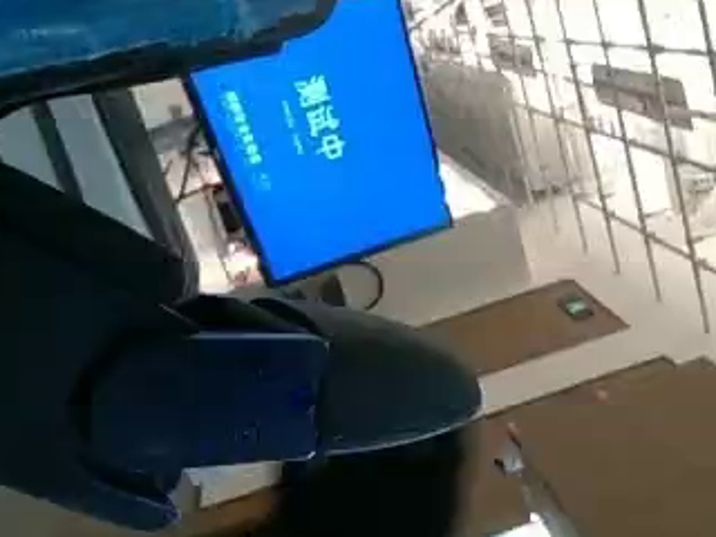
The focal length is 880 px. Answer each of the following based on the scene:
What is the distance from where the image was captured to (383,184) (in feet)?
4.922

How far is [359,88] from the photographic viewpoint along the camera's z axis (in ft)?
4.549

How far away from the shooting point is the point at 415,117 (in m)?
1.449

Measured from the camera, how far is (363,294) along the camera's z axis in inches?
192.81

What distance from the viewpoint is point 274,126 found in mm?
1381

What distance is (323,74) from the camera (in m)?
1.354

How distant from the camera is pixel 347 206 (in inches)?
59.31

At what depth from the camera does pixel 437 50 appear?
5.661m
